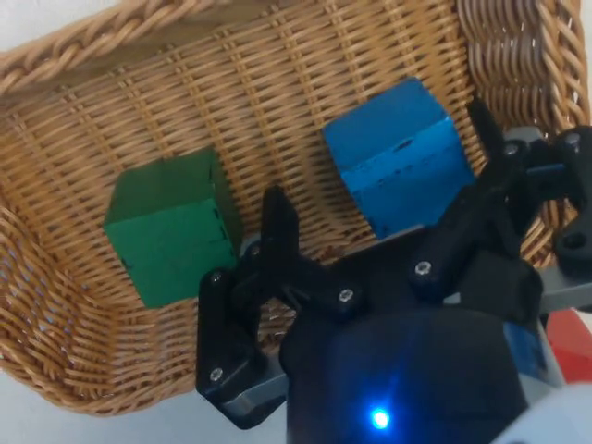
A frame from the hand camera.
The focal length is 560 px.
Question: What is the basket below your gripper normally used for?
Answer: Holding or carrying things

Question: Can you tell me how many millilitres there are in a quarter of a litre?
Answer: There are 250 millilitres in a quarter of a litre.

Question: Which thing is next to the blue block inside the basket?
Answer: The green block

Question: which of the red block at x=569, y=342 and pixel x=561, y=129 does the camera see from farther away
Use a full sentence.
Answer: Between the red block at x=569, y=342 and pixel x=561, y=129, the greater distance from the camera belongs to the red block at x=569, y=342.

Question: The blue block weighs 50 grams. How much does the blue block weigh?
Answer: The blue block weighs 50 grams.

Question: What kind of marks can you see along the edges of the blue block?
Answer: It has dark, uneven lines and small scuffs along its edges.

Question: How far is the blue block at x=398, y=162 from where the picture was taken, in millimeters? Use a full sentence.
Answer: From the viewpoint of this photo, the blue block at x=398, y=162 is 237 mm away.

